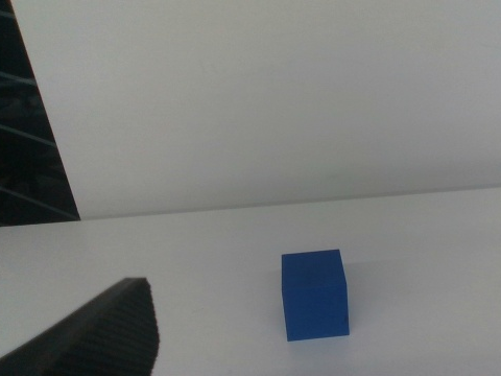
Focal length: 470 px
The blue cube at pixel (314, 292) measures 4.8 centimetres across.
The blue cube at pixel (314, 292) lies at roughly 35.3 centimetres from the camera.
